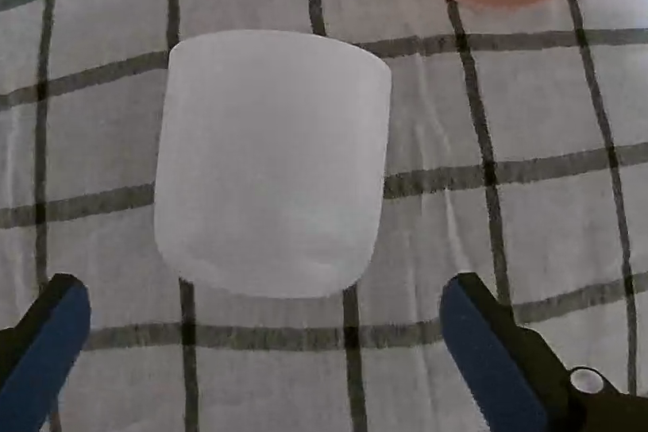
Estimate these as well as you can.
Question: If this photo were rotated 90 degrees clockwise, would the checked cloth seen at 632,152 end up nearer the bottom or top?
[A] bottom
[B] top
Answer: [A]

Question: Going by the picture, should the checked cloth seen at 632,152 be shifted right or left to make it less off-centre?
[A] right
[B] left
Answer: [B]

